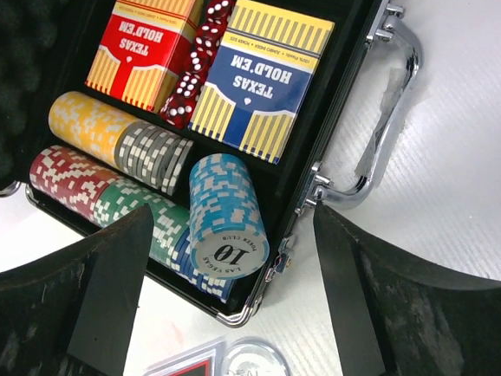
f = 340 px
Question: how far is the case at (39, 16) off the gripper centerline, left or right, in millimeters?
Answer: 142 mm to the left.

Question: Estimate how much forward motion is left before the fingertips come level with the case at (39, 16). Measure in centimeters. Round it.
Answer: About 16 cm.

